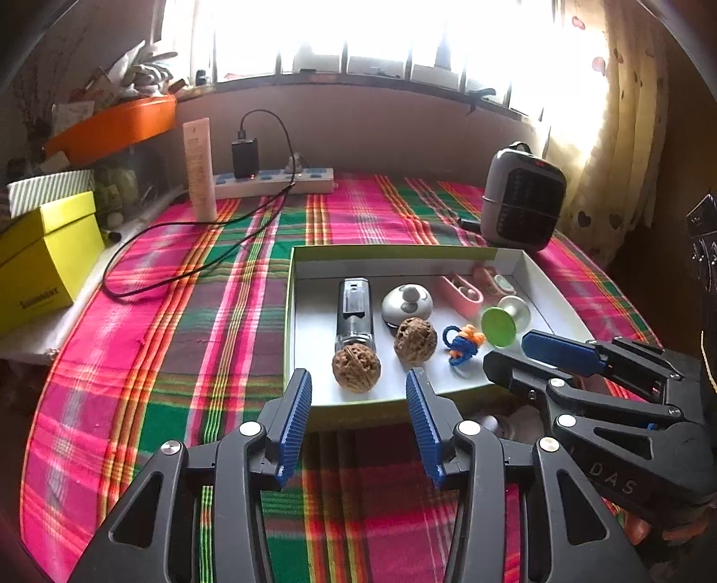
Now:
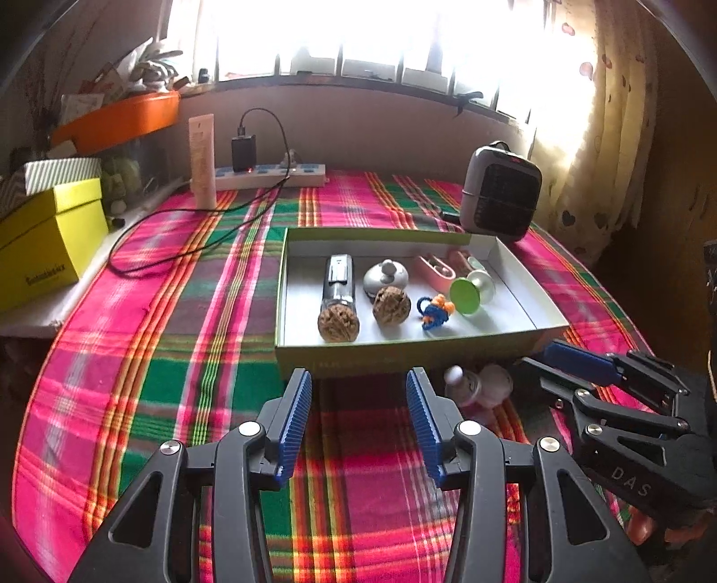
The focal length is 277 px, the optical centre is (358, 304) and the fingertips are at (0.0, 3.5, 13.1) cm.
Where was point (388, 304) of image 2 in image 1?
[413, 341]
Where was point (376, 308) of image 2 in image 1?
[398, 344]
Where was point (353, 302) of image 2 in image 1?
[372, 338]
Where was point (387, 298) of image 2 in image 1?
[412, 334]
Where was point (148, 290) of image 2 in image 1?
[142, 318]
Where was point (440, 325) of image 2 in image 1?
[469, 360]
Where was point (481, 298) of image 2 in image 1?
[516, 328]
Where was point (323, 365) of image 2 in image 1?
[343, 420]
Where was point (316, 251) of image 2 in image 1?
[327, 272]
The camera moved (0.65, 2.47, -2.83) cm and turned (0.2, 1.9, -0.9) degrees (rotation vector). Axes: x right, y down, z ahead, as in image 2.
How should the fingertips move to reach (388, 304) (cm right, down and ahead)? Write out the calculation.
Same point in image 1: (413, 341)
Lens distortion: small
With the camera's turn undone = (413, 341) rotated by (-0.2, -1.9, 0.9) degrees = (403, 343)
Disparity in y = 343 - 304 = 39 px
Pixels from centre = 343 - 304 = 39 px
Depth = (focal length * move down - pixels from centre * move ahead) / disparity = (277 * 2.47 - 39 * (-2.83)) / 39 = (684.19 - (-110.37)) / 39 = 794.56 / 39 = 20.4 cm
Right of the camera = (x - centre x) * depth / focal length = (388 - 358) * 20.4 / 277 = 2.2 cm
Down from the camera = (y - centre y) * depth / focal length = (304 - 304) * 20.4 / 277 = 0.0 cm
From the fingertips = (right, down, depth) - fingertips = (2.2, 0.0, 20.4) - (0.0, 3.5, 13.1) = (2.2, -3.5, 7.3) cm
Between the fingers? no
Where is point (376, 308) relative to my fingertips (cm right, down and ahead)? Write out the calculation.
Same point in image 1: (398, 344)
Lens distortion: small
With the camera's turn undone = (398, 344) rotated by (-0.2, -1.9, 0.9) degrees = (388, 345)
Disparity in y = 345 - 308 = 37 px
Pixels from centre = 345 - 304 = 41 px
Depth = (focal length * move down - pixels from centre * move ahead) / disparity = (277 * 2.47 - 41 * (-2.83)) / 37 = (684.19 - (-116.03)) / 37 = 800.22 / 37 = 21.6 cm
Right of the camera = (x - centre x) * depth / focal length = (376 - 358) * 21.6 / 277 = 1.4 cm
Down from the camera = (y - centre y) * depth / focal length = (308 - 304) * 21.6 / 277 = 0.3 cm
From the fingertips = (right, down, depth) - fingertips = (1.4, 0.3, 21.6) - (0.0, 3.5, 13.1) = (1.4, -3.2, 8.5) cm
Between the fingers? no
